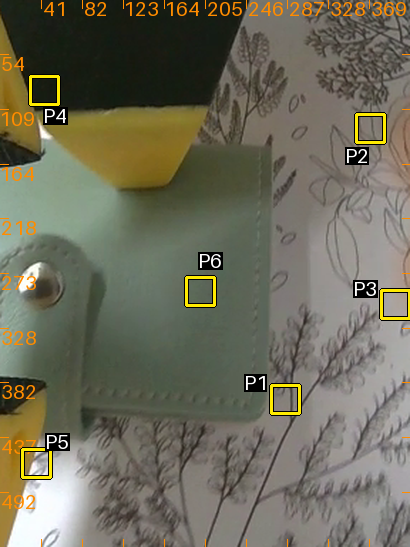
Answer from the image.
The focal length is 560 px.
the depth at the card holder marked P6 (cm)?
About 13.2 centimeters
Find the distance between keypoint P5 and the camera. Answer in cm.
About 14.2 centimeters
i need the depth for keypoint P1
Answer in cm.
About 14.4 centimeters
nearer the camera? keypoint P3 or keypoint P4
Keypoint P4
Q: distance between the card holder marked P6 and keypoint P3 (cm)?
About 5.6 centimeters
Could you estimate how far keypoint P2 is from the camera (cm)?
About 16.6 centimeters
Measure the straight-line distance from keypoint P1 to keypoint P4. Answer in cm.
About 9.3 centimeters
